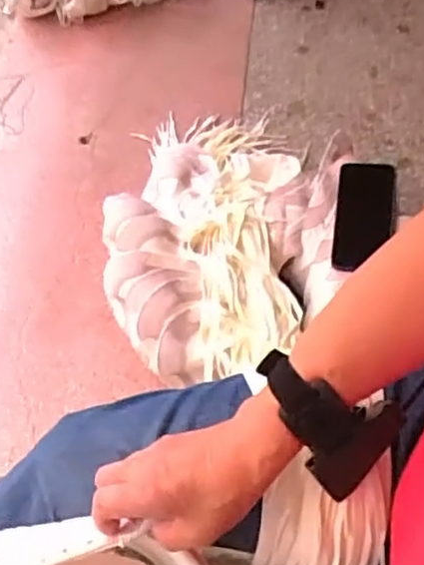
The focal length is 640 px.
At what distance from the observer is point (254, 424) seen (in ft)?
1.296

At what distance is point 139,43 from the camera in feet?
4.307

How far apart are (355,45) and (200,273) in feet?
2.387

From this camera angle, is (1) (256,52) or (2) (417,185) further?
(1) (256,52)

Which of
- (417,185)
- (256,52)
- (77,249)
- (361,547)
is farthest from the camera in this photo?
(256,52)

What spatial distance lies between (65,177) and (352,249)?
20.71 inches

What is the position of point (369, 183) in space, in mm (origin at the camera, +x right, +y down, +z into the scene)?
(233, -148, 951)

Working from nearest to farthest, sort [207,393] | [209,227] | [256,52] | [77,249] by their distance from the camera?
1. [207,393]
2. [209,227]
3. [77,249]
4. [256,52]

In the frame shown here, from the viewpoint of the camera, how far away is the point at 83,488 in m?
0.484

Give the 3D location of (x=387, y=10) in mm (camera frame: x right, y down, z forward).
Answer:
(369, -573, 1346)

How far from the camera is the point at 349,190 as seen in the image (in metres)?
0.950

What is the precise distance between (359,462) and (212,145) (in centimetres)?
83.6

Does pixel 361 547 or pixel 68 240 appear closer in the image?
pixel 361 547

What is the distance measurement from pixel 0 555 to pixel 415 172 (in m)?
0.957

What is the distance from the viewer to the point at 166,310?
2.626 feet

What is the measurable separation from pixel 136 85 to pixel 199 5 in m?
0.285

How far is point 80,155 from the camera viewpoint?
3.811 ft

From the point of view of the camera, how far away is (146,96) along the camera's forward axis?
3.998ft

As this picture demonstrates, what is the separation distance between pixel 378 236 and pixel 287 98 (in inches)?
14.95

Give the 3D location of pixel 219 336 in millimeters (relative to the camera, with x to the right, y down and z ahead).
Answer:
(10, 69, 809)

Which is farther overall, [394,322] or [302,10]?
[302,10]

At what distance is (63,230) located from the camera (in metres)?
1.076

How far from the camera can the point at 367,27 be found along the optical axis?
4.390 feet
